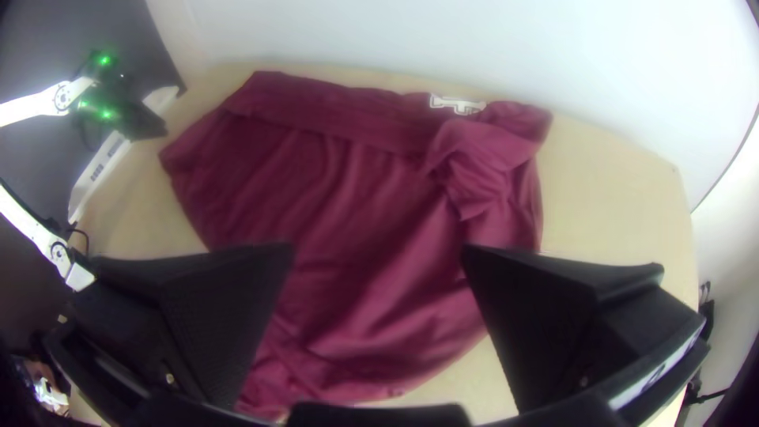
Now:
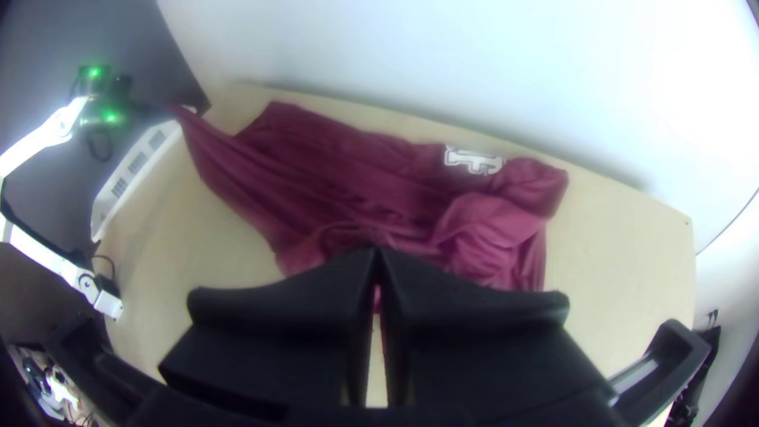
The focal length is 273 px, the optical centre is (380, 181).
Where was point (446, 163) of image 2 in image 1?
[431, 106]
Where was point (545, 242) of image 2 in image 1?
[538, 175]
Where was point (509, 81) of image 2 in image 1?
[488, 42]
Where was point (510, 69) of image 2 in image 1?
[488, 30]
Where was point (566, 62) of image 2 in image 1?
[541, 21]
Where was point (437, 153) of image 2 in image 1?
[422, 99]
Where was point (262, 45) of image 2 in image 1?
[246, 24]
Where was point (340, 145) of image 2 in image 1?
[325, 99]
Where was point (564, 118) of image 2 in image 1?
[542, 76]
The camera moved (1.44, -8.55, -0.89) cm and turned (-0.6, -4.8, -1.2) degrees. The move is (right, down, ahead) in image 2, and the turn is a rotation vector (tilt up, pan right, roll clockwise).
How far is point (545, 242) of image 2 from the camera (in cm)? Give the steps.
Same point in image 1: (538, 175)
Lens distortion: too large to triangulate
Estimated depth ≈ 29.4 cm
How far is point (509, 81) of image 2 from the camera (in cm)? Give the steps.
Same point in image 1: (488, 42)
Lens distortion: too large to triangulate
Estimated depth ≈ 43.5 cm
